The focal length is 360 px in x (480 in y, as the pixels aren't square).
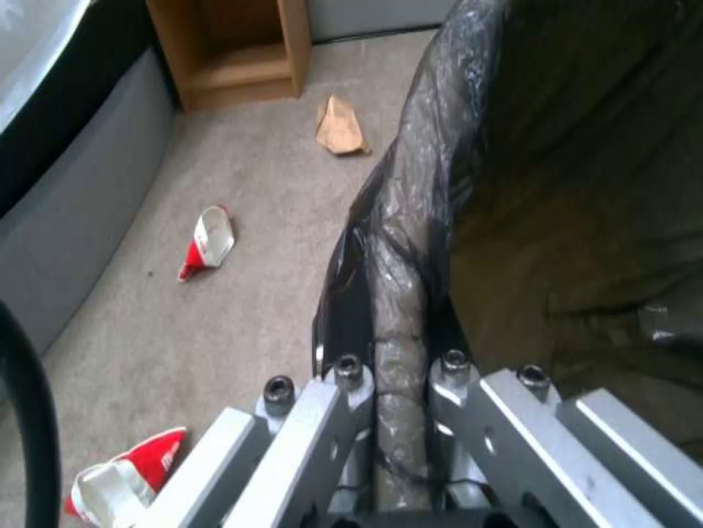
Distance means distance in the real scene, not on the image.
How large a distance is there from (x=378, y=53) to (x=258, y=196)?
0.630m

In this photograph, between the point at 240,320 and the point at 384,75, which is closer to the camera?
the point at 240,320

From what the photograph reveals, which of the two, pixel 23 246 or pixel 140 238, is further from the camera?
pixel 140 238

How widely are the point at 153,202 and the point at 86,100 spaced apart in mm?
220

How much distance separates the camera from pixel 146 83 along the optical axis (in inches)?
37.71

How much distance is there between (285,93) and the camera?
3.799ft

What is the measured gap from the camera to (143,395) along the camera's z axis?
0.638m

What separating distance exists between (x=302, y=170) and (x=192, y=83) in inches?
20.33

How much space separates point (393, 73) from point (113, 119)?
787 millimetres

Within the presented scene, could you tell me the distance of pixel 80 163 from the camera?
763 mm

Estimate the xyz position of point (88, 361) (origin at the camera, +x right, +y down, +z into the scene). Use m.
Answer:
(-0.505, 0.130, 0.693)

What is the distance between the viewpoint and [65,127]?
74.9 centimetres

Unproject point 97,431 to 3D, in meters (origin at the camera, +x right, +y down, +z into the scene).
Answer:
(-0.431, 0.205, 0.613)

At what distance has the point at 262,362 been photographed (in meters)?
0.637

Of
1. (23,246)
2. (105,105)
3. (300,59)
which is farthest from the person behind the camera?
(300,59)

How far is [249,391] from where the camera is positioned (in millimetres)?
611

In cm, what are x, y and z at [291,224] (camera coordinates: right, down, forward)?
(-13.3, -8.0, 82.1)

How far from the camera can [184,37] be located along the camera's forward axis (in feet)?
3.668

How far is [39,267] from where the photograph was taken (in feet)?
2.234

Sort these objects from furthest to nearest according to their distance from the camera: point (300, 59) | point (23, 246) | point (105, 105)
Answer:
point (300, 59) > point (105, 105) > point (23, 246)

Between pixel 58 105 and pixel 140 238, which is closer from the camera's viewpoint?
pixel 58 105

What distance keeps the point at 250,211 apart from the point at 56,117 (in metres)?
0.406

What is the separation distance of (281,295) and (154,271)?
0.313 metres
